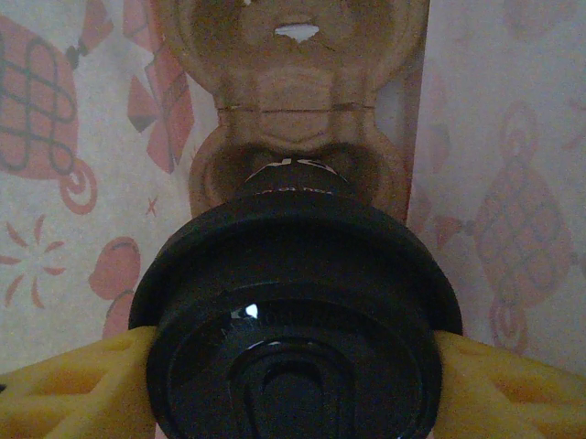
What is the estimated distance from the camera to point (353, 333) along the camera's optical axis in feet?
0.239

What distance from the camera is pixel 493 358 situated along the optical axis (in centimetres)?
7.5

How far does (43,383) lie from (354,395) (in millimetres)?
63

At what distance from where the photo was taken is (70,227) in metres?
0.096

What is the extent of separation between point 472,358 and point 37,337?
0.327 ft

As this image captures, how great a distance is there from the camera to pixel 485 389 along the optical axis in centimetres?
6.4

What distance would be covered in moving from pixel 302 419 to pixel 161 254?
0.160 feet

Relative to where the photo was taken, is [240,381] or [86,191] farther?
[86,191]

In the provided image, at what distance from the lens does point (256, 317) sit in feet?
0.234

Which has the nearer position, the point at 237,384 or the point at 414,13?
the point at 237,384

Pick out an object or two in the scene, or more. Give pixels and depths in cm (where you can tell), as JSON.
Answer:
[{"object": "brown cardboard carrier", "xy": [293, 101]}, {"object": "takeout coffee", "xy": [293, 311], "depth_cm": 7.1}]

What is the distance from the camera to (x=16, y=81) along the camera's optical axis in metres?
0.078

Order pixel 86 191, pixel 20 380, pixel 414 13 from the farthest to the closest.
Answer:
1. pixel 414 13
2. pixel 86 191
3. pixel 20 380

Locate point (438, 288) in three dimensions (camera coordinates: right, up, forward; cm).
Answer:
(3.5, -1.7, 8.7)

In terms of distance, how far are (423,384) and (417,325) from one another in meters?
0.016

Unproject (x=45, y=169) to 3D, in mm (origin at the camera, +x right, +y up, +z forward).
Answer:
(-60, 12, 87)

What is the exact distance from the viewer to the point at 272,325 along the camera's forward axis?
0.072 meters

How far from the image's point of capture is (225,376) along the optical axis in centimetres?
7.7
